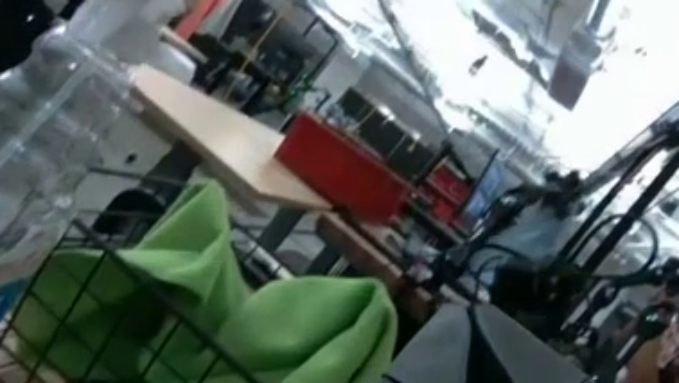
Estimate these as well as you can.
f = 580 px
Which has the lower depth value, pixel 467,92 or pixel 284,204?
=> pixel 284,204
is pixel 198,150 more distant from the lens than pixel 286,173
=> no
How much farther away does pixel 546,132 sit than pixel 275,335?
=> about 423 centimeters
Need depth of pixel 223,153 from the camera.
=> about 163 centimeters
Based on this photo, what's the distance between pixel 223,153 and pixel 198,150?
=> about 9 centimeters
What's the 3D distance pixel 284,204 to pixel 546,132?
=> about 354 centimeters
